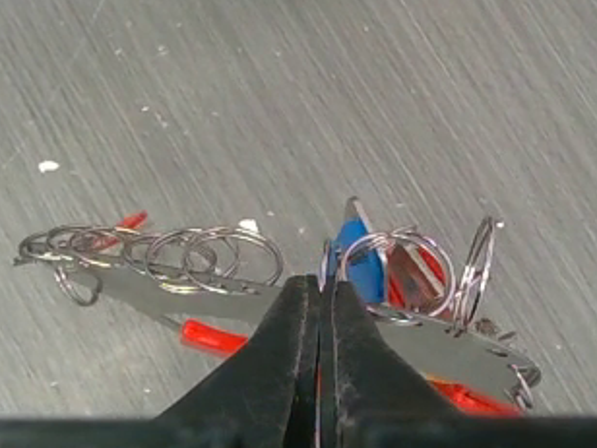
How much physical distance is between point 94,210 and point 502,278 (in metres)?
0.219

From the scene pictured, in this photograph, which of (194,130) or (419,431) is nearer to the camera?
(419,431)

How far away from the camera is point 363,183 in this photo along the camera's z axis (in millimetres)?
411

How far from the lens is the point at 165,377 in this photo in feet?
1.248

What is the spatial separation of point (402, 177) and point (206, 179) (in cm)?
10.6

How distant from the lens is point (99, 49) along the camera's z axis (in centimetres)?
40.3

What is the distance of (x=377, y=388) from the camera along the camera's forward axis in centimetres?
8.9

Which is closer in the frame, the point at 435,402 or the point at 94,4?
the point at 435,402

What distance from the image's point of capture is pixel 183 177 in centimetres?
39.8

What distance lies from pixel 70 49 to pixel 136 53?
34 mm

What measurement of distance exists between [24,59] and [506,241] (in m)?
0.274

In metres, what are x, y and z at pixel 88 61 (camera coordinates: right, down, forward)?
(-0.110, -0.086, 0.401)

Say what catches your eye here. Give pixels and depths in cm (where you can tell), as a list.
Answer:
- blue-headed key (344,262)
- table (592,20): 44.7 cm

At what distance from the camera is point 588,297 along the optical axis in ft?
1.370

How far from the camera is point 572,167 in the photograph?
0.429m

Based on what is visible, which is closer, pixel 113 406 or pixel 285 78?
pixel 113 406

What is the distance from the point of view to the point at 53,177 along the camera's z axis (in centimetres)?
38.9

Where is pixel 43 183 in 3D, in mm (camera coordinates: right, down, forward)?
(-128, -21, 388)
